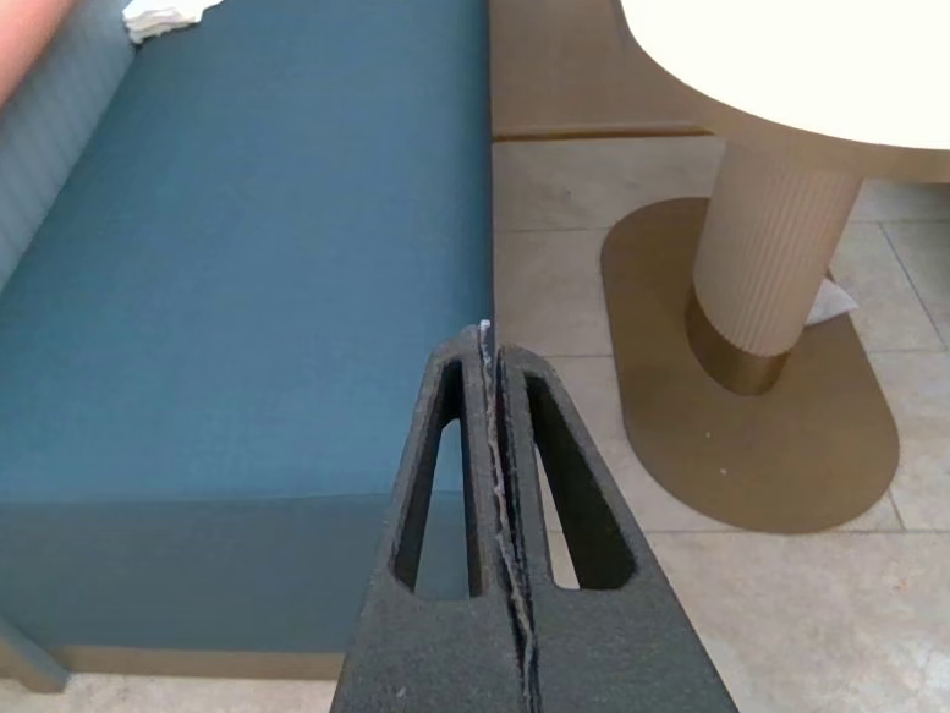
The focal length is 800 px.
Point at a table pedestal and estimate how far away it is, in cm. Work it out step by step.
Pixel: (754, 406)
Edge pixels: (723, 164), (775, 531)
Size in pixels = √((775 - 723)² + (531 - 164)²) = 371 px
Real size ≈ 48.1 cm
Distance from the camera = focal length × real size / size in pixels = 800 × 48.1 / 371 = 103.7 cm
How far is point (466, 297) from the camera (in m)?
0.733
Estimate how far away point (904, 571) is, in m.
0.982
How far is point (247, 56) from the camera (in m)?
1.061
